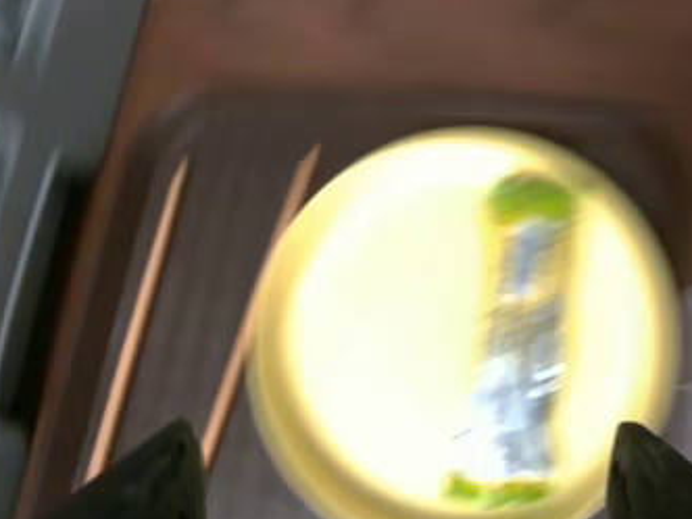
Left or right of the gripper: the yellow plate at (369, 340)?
Left
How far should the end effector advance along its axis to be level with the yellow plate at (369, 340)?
204 millimetres
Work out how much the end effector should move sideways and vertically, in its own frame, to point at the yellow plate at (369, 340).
Left: 15 millimetres, down: 112 millimetres
